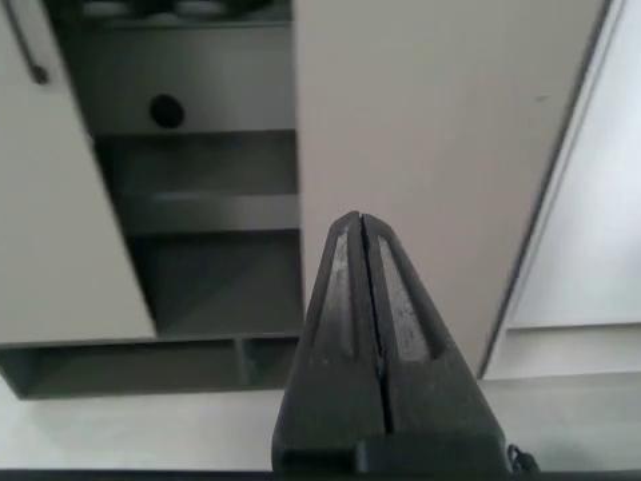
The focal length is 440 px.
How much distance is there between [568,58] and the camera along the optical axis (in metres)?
0.347

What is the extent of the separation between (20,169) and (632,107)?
1.748 ft

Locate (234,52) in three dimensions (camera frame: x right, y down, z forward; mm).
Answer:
(-102, -223, 524)

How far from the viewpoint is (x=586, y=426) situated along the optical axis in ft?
1.784

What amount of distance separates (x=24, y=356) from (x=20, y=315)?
0.104 meters

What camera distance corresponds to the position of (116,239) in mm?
433

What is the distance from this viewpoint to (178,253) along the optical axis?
626 millimetres

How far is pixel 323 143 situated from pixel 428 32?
0.118 metres

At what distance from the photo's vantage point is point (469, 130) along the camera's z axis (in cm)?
37.9

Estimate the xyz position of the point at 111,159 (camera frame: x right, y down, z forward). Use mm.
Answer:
(-249, -96, 526)

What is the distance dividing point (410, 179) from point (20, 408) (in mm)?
577

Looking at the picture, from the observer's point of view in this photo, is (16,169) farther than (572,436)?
No

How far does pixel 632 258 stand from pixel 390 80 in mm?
344

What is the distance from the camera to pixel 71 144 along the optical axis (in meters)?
0.373

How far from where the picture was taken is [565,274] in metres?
0.479

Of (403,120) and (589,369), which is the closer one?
(403,120)

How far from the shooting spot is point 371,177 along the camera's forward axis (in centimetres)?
40.0

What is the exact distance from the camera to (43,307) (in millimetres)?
480

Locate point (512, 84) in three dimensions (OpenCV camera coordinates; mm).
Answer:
(158, -128, 358)

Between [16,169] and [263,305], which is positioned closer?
[16,169]

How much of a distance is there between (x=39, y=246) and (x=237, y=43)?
0.309 meters
